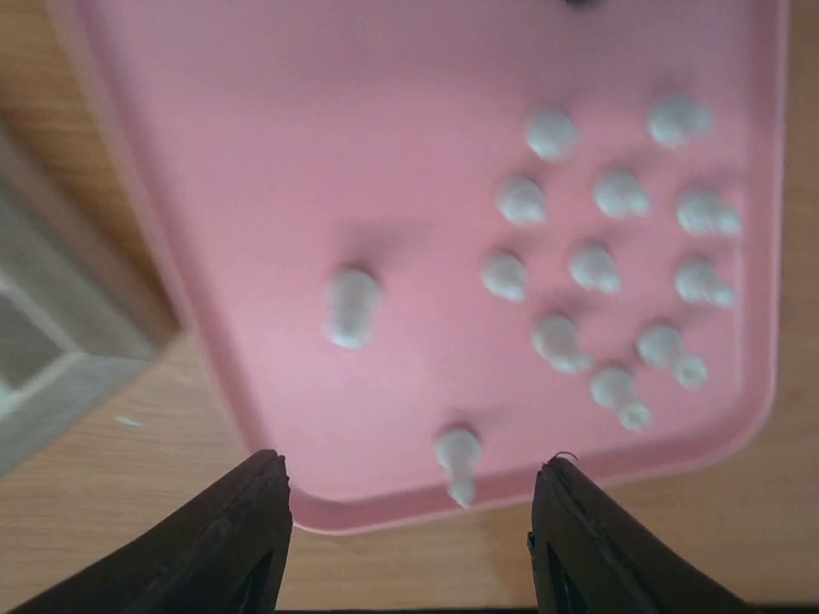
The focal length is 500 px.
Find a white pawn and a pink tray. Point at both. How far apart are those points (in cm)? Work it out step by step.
White pawn: at (458, 450), depth ~ 21.4 cm
Pink tray: at (297, 140), depth ~ 17.8 cm
Difference across the image ~ 13.5 cm
Depth difference = 21.4 - 17.8 = 3.6 cm
Total distance = sqrt(difference across the image**2 + depth difference**2) = sqrt(13.5**2 + 3.6**2) = 14.0 cm
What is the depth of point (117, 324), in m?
0.177
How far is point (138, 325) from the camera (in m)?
0.179
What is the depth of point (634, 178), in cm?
18.2
